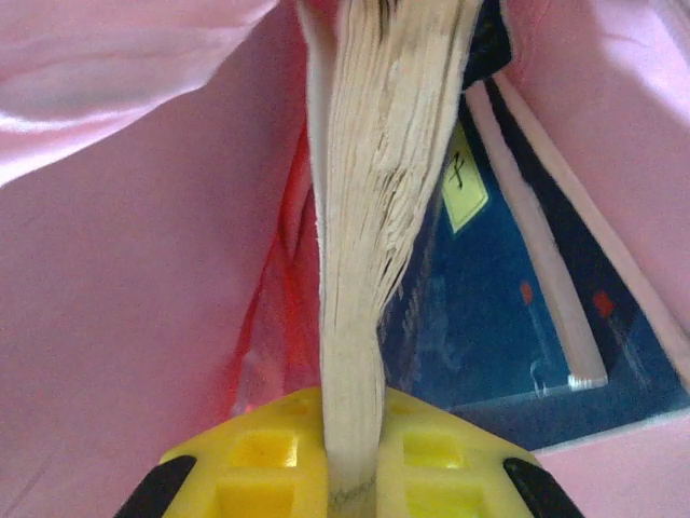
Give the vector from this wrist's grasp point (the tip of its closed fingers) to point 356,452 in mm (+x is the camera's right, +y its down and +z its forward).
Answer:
(1, -3, -26)

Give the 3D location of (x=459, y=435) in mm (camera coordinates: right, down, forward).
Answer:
(20, 30, 70)

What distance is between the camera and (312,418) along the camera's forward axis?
0.076m

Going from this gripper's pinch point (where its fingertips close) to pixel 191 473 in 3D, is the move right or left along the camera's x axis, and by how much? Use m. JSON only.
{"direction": "left", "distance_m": 0.023}

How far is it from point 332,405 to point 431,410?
0.023m

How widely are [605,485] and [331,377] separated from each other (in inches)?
6.78

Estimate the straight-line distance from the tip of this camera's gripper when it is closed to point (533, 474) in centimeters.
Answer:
4.3

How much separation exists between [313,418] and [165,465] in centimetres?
2.5

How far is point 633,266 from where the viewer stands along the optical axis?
5.22 inches

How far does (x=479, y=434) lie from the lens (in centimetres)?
7.1

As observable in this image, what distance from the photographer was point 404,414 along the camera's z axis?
0.255 feet

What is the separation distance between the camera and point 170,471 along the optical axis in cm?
6.1

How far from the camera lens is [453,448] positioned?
6.9 cm

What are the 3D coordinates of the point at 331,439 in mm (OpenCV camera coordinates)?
(-2, 29, 67)

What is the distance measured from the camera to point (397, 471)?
0.199 feet

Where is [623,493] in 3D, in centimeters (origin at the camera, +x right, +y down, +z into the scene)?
(11.3, 9.5, 16.8)

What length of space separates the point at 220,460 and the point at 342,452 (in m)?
0.019

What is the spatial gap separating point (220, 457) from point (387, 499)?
0.086ft

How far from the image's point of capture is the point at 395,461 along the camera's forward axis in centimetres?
6.3

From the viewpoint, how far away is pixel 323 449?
2.63 inches
